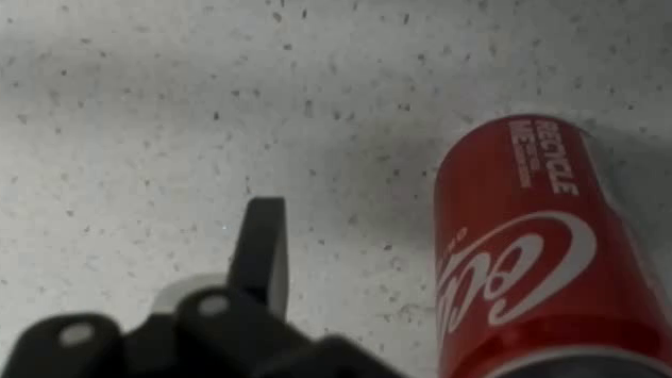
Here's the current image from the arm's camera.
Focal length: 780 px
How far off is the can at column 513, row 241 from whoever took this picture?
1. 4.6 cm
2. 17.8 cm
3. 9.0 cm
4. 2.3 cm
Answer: 2
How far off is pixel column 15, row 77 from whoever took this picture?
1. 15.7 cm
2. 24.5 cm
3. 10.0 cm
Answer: 2
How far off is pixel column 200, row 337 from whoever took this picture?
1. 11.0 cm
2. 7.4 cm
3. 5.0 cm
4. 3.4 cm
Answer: 1
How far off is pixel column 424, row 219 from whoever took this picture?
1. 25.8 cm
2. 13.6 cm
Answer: 1
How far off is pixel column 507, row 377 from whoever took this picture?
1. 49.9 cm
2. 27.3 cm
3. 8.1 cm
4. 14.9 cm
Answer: 4
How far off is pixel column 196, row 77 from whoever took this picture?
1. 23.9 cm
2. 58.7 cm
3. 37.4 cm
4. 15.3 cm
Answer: 1
